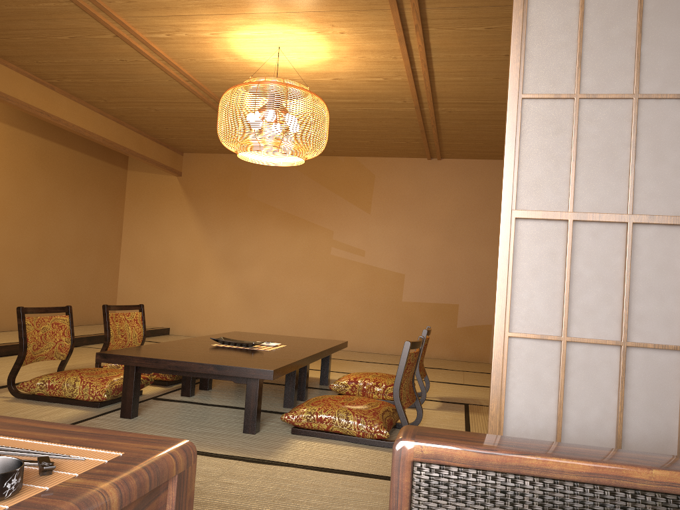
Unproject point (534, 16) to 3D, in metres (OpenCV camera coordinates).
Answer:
(0.85, -1.09, 2.57)

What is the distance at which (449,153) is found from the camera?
711 cm

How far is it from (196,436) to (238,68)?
3048mm

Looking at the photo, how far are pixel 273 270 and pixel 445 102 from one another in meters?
3.46

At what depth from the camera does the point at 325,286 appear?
25.0ft

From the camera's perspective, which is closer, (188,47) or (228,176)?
(188,47)

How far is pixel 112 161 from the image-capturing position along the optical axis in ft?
25.9

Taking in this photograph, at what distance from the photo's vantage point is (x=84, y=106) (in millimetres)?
5975

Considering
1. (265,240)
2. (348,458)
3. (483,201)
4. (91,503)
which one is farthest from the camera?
(265,240)

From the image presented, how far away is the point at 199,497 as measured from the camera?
6.97ft

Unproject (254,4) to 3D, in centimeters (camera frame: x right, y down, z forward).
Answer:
(-53, -162, 364)

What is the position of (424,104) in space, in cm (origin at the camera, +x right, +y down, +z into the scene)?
(77, -147, 533)

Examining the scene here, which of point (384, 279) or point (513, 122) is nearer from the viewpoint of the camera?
point (513, 122)

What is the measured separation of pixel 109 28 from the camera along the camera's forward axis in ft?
13.4

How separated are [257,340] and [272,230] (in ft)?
11.8

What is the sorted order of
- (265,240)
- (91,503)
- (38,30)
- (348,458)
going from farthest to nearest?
1. (265,240)
2. (38,30)
3. (348,458)
4. (91,503)

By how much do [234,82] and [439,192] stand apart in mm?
3215

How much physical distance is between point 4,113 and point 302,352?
14.5ft

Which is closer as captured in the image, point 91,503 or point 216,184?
point 91,503

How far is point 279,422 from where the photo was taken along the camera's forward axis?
3380 mm

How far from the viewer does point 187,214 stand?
8.05 m

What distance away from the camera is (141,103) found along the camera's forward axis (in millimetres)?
5899

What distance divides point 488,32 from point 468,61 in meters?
0.48
